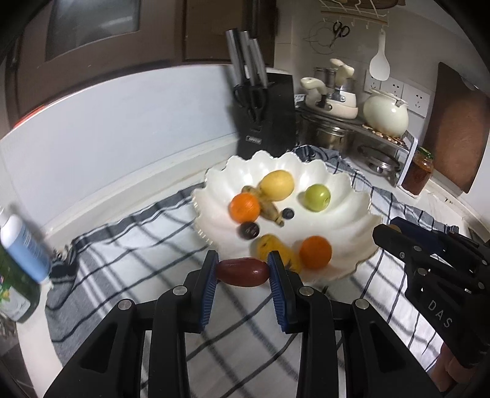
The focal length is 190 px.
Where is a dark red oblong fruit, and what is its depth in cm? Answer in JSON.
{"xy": [243, 272], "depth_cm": 10.9}
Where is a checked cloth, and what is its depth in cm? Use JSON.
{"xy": [129, 245], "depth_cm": 26.2}
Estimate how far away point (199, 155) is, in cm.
41.8
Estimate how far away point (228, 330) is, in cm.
18.3
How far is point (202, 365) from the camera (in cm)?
14.8
